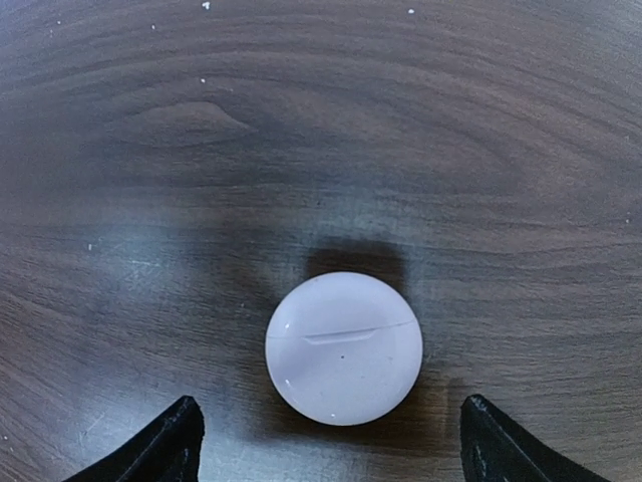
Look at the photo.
distance camera to the surface at [73, 311] ... 4.9 inches.
camera-to-surface at [429, 222] distance ... 4.7 inches.
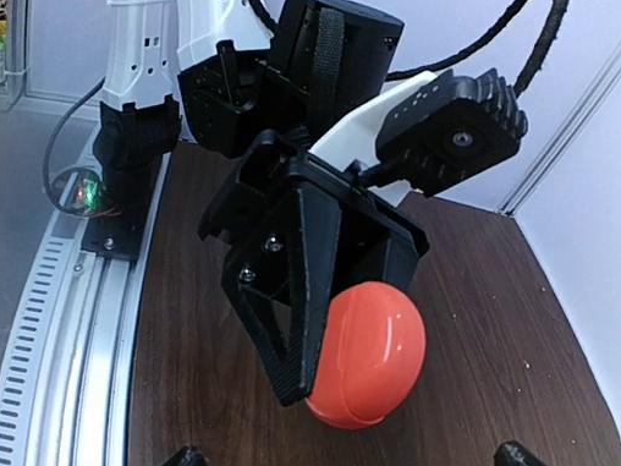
distance camera to the surface at [490, 78] ... 4.9 inches.
camera-to-surface at [149, 42] distance ... 13.5 inches.
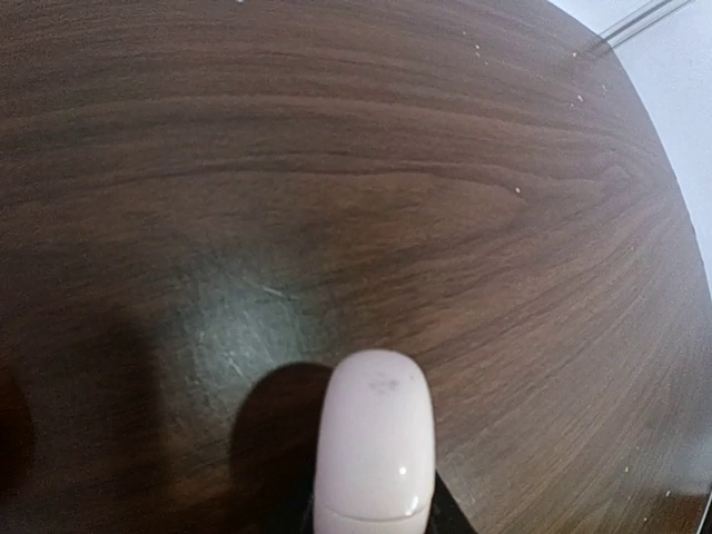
distance camera to the surface at [240, 448] ... 3.4 inches.
camera-to-surface at [395, 374] distance ... 2.9 inches.
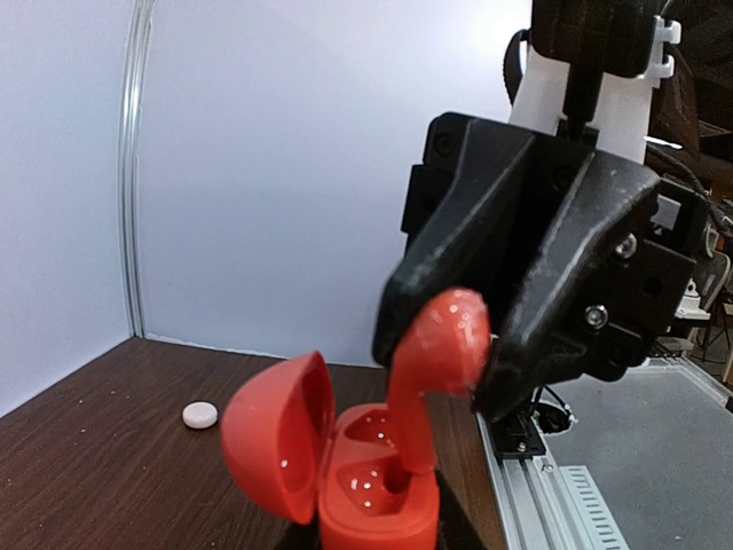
distance camera to the surface at [204, 456] ... 16.0 inches.
camera-to-surface at [326, 236] distance ... 27.9 inches.
